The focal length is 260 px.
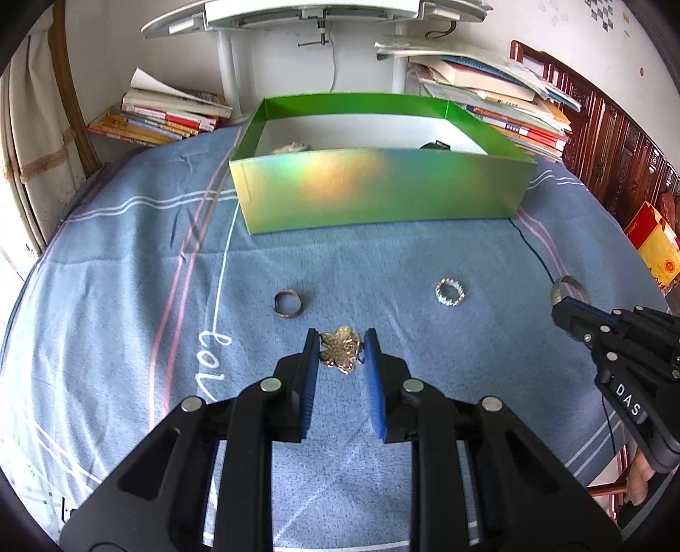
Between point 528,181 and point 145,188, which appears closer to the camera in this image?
point 528,181

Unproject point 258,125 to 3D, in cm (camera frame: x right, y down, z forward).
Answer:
(-9.3, -16.6, 25.8)

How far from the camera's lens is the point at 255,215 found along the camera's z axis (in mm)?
202

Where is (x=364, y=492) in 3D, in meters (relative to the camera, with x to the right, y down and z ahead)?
(0.013, 0.117, 0.100)

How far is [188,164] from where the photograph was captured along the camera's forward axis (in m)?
0.322

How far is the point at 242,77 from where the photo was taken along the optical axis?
43.0cm

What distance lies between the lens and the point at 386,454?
11.3 cm

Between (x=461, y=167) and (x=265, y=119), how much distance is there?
0.826ft

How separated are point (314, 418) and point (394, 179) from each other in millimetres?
174

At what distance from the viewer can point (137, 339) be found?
0.150 m

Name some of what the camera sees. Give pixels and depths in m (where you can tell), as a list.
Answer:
- green holographic box (383,191): 0.200 m
- gold flower brooch (340,349): 0.120 m
- black cable (534,251)
- white table leg (228,68): 0.359 m
- dark brown ring (289,304)
- crystal beaded ring (449,292)

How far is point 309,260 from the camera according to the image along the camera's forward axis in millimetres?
201

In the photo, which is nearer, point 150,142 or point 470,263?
point 470,263

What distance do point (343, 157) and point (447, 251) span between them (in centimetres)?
11.5

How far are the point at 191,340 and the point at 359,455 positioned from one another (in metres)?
0.131

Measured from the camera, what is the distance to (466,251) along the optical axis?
209 mm

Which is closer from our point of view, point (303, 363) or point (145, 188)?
point (303, 363)

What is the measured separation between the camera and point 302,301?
179mm
